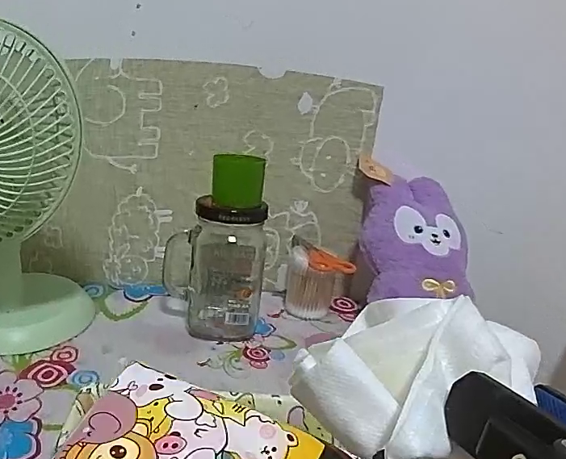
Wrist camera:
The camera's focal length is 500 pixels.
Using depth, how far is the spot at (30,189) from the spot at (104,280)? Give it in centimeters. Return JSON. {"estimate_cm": 26.1}
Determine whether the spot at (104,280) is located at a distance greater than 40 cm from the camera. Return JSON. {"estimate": true}
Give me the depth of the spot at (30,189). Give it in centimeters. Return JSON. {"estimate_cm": 36.7}
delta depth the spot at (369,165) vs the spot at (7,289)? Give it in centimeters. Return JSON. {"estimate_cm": 15.1}
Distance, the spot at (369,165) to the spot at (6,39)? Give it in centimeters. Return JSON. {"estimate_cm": 43.0}
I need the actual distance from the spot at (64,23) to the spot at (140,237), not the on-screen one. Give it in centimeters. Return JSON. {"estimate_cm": 28.5}
